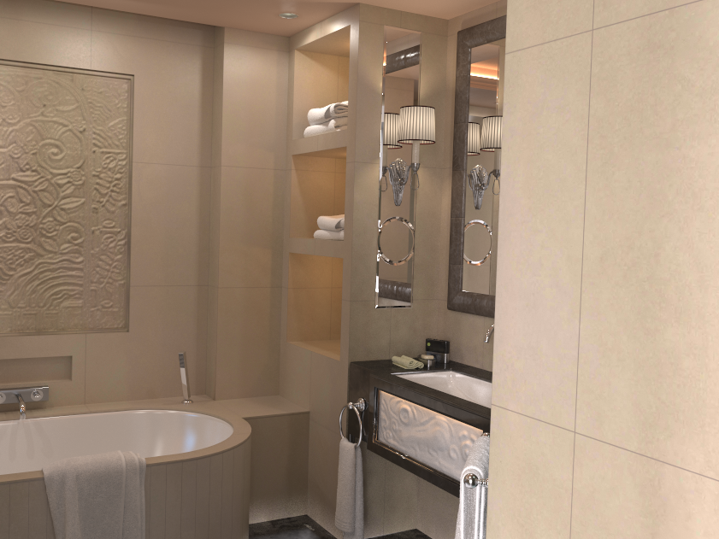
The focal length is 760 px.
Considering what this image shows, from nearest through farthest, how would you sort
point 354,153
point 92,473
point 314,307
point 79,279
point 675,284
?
point 675,284
point 92,473
point 354,153
point 79,279
point 314,307

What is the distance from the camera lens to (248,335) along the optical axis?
407 cm

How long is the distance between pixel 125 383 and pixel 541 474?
3.04m

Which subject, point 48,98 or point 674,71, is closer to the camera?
point 674,71

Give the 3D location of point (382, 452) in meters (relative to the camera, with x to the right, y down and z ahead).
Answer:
(0.09, 0.76, 3.17)

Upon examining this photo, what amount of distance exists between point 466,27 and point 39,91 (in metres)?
2.08

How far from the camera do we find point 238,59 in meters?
3.94

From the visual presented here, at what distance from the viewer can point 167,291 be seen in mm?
3983

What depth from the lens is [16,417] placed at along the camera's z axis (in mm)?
3513

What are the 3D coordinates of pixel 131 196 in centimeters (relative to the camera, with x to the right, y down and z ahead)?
(-118, -38, 387)

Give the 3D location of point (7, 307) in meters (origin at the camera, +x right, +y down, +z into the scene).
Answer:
(-1.71, 0.18, 3.62)

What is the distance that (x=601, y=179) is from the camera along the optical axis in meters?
1.18

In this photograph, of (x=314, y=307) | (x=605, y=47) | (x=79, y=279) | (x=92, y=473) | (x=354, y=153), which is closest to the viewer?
(x=605, y=47)

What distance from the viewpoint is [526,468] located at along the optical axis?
1.32m

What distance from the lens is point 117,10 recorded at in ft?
12.3

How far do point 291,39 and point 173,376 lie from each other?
192 centimetres

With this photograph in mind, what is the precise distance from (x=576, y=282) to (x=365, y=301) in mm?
2347

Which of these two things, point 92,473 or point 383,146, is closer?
point 92,473

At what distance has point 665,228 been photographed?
3.53 ft

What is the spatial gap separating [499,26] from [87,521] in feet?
8.55

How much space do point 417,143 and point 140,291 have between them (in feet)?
5.36

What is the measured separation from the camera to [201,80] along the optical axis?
400 centimetres

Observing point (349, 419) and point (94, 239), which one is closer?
point (349, 419)
